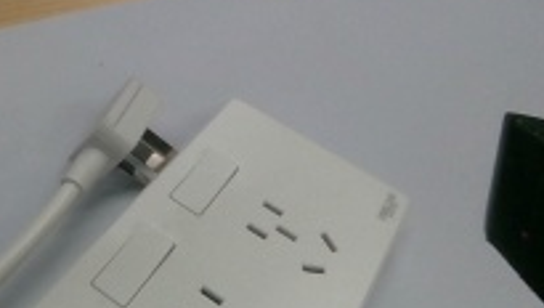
<question>distance from pixel 57,237 to pixel 269,282? Give it in centimeters.</question>
<answer>They're about 8 centimeters apart.</answer>
<question>How much distance separates the camera from pixel 269,282? Give it in centimeters.</question>
<answer>Its depth is about 20 centimeters.</answer>
<question>So how far away from us is pixel 155,160 in this picture? Give it in centimeters.</question>
<answer>Somewhere near 23 centimeters.</answer>
